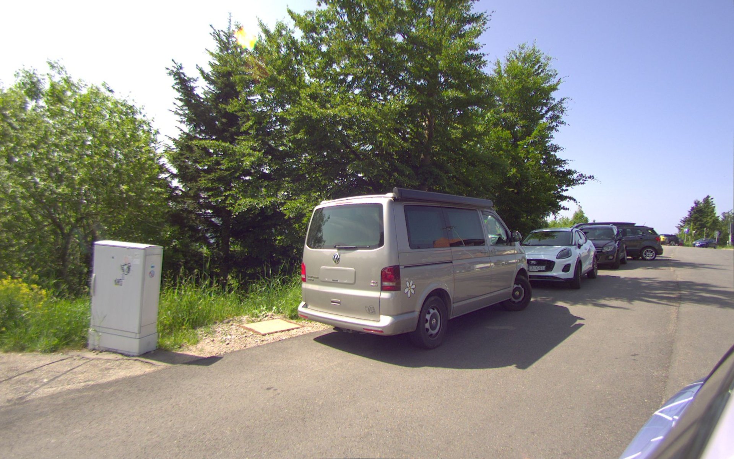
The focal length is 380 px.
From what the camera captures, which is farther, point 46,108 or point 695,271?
point 695,271

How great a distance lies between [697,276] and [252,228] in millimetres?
13865

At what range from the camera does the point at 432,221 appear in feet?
16.8

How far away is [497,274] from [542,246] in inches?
177

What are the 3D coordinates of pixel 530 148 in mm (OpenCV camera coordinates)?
(6887, -3017, 15548)

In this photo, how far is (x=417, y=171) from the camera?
1059cm

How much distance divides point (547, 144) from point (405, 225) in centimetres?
1538

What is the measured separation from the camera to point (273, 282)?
7.66m

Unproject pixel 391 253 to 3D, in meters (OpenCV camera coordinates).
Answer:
(0.34, 0.32, 4.41)

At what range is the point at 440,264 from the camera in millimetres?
5012

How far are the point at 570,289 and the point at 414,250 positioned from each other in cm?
658

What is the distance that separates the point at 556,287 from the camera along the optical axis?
31.7ft

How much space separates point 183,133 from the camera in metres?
12.0

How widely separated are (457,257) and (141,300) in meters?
10.8

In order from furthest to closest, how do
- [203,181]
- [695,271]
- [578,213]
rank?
[578,213] → [695,271] → [203,181]

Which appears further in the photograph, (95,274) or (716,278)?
(716,278)

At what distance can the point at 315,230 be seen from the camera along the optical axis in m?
5.30

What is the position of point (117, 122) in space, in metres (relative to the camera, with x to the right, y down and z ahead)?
(-6.14, -2.49, 9.55)

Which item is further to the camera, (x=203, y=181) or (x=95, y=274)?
(x=203, y=181)

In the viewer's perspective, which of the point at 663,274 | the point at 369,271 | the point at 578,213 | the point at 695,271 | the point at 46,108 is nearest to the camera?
the point at 369,271

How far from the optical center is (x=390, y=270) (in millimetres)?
4484

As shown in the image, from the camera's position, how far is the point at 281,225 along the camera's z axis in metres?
10.5

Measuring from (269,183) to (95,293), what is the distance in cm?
556
